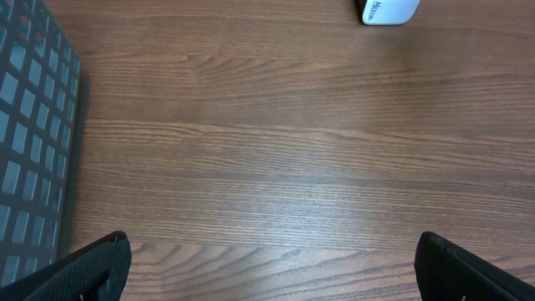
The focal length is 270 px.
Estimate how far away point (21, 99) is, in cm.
24.0
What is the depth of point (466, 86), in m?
0.428
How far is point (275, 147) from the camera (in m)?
0.373
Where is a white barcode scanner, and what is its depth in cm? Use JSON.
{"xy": [383, 12], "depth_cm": 45.1}
